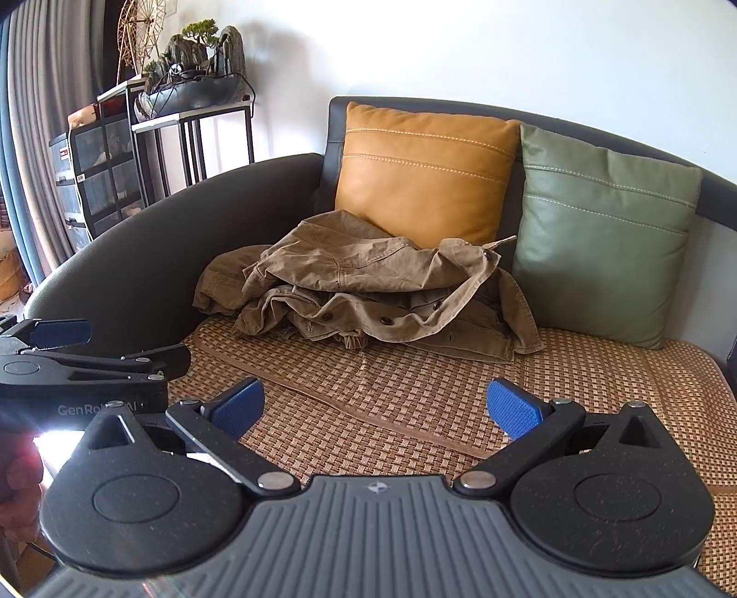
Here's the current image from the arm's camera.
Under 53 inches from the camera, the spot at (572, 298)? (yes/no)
yes
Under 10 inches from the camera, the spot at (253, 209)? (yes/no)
no
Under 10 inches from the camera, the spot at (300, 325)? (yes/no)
no
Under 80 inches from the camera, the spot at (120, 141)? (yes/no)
yes
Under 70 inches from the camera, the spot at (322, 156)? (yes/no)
yes
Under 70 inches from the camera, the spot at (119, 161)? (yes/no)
yes
